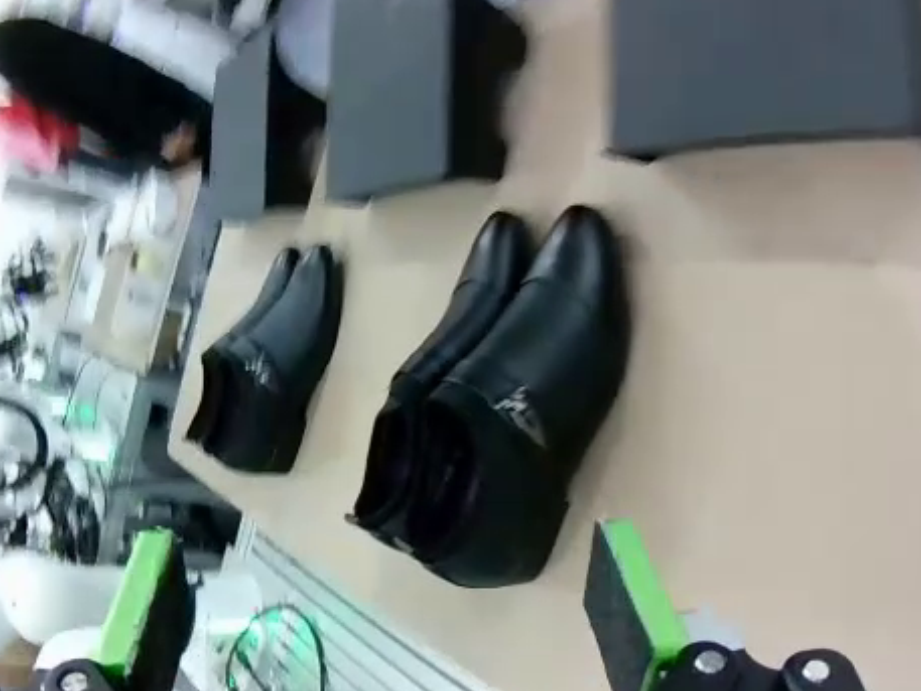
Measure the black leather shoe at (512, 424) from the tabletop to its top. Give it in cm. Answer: 9.5 centimetres.
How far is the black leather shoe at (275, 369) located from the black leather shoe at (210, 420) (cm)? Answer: 10.7 centimetres.
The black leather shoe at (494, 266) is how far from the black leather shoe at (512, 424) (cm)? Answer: 14.8 centimetres.
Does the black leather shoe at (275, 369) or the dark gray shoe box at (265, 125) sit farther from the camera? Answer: The dark gray shoe box.
